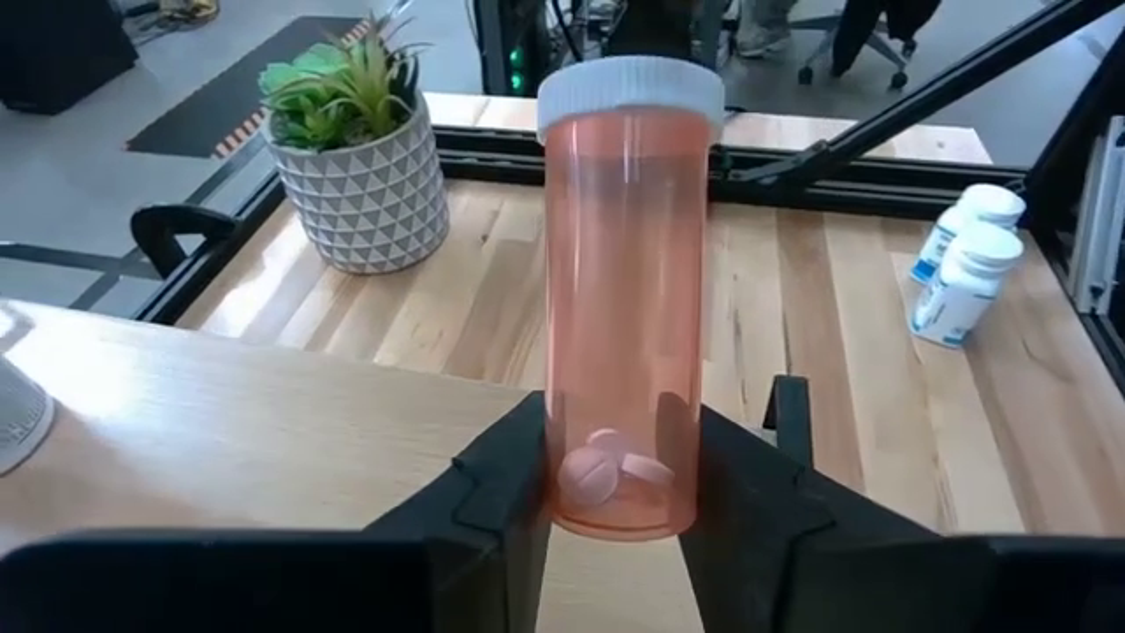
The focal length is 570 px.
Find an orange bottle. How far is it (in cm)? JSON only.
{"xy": [630, 108], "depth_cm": 7.9}
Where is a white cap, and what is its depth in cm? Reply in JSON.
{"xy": [603, 85], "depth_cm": 7.9}
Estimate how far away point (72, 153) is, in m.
2.339
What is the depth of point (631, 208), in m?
0.081
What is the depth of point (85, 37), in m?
2.631
